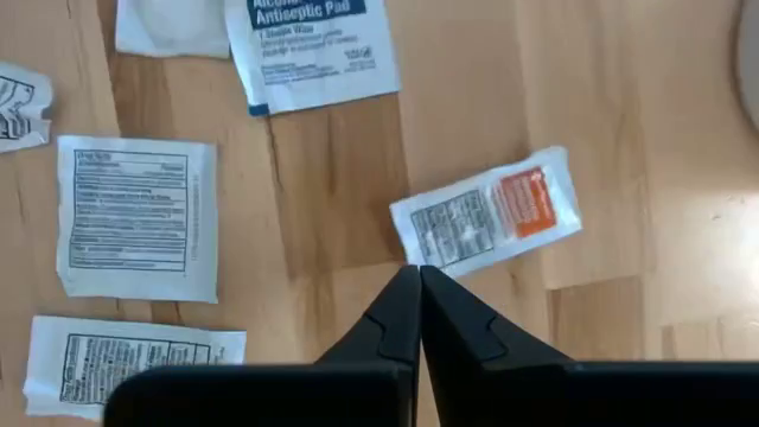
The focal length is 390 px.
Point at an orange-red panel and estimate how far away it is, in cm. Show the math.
Position in the image: (529, 202)
Edge pixels: (518, 173), (536, 233)
Span in pixels = √((536 − 518)² + (233 − 173)²) = 63 px
True span ≈ 2.2 cm
Distance = focal length × true span / span in pixels = 390 × 2.2 / 63 = 13.6 cm
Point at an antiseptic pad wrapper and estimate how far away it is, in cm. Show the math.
Position in the image: (311, 46)
Edge pixels: (234, 59), (389, 35)
Span in pixels = √((389 − 234)² + (59 − 35)²) = 157 px
True span ≈ 5.0 cm
Distance = focal length × true span / span in pixels = 390 × 5.0 / 157 = 12.4 cm
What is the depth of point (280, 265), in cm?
12.6
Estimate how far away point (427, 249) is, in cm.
13.1
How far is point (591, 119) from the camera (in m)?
0.14
